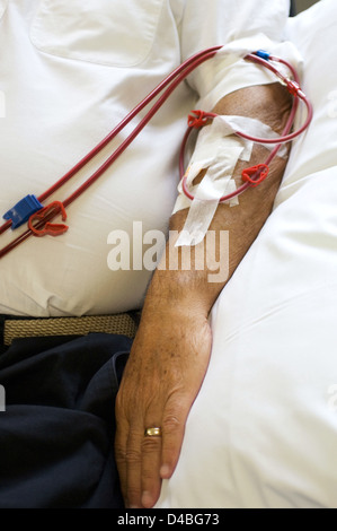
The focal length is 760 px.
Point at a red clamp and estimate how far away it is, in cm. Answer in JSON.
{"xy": [45, 218], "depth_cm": 72.7}
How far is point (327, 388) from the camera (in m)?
0.58
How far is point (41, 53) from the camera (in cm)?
78.1
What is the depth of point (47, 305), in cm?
73.9
